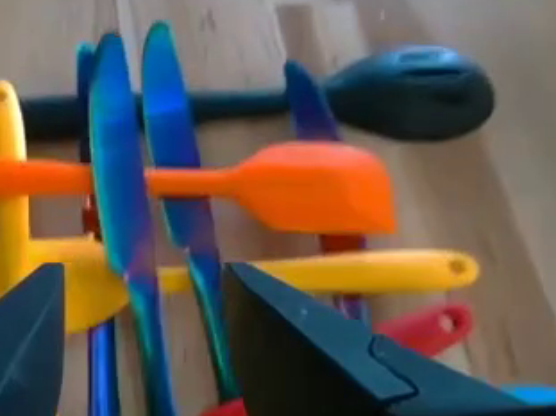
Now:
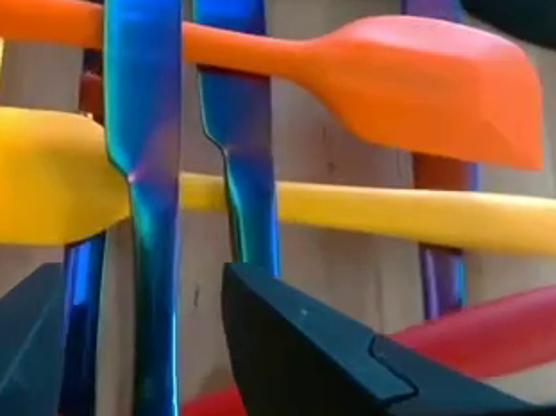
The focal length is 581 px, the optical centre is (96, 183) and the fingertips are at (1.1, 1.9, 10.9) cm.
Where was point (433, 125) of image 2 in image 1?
[319, 214]
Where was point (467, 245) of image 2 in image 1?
[360, 290]
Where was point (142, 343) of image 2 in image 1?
[149, 390]
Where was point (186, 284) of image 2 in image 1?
[175, 347]
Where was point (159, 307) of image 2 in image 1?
[156, 363]
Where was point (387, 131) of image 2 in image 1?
[289, 222]
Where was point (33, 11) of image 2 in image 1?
[46, 175]
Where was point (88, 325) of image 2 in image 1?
[110, 383]
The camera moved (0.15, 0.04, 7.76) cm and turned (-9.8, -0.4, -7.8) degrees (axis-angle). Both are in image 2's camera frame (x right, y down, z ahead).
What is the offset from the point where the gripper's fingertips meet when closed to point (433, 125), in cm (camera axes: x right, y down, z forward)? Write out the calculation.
Same point in image 1: (319, 214)
Lens distortion: small
Corrected for the turn = (319, 214) rotated by (9.8, 0.4, 7.8) degrees = (324, 145)
Parallax in x = 324 - 433 = -109 px
Pixels from centre = 324 - 96 = 228 px
Depth = (focal length * move right - pixels from centre * move ahead) / parallax = (581 * 0.15 - 228 * 7.76) / (-109) = (87.15 - 1769.28) / (-109) = -1682.13 / (-109) = 15.4 cm
Right of the camera = (x - centre x) * depth / focal length = (433 - 96) * 15.4 / 581 = 8.9 cm
Down from the camera = (y - centre y) * depth / focal length = (125 - 183) * 15.4 / 581 = -1.5 cm
Offset = (right, down, depth) - fingertips = (8.9, -1.5, 15.4) - (1.1, 1.9, 10.9) = (7.8, -3.4, 4.5) cm
Is that point where the fingertips would close? no
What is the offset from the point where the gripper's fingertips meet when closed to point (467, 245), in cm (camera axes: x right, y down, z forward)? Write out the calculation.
Same point in image 1: (360, 290)
Lens distortion: small
Corrected for the turn = (360, 290) rotated by (9.8, 0.4, 7.8) degrees = (349, 224)
Parallax in x = 349 - 467 = -118 px
Pixels from centre = 349 - 96 = 253 px
Depth = (focal length * move right - pixels from centre * move ahead) / parallax = (581 * 0.15 - 253 * 7.76) / (-118) = (87.15 - 1963.28) / (-118) = -1876.13 / (-118) = 15.9 cm
Right of the camera = (x - centre x) * depth / focal length = (467 - 96) * 15.9 / 581 = 10.2 cm
Down from the camera = (y - centre y) * depth / focal length = (245 - 183) * 15.9 / 581 = 1.7 cm
Offset = (right, down, depth) - fingertips = (10.2, 1.7, 15.9) - (1.1, 1.9, 10.9) = (9.1, -0.2, 5.0) cm
Is that point where the fingertips would close? no
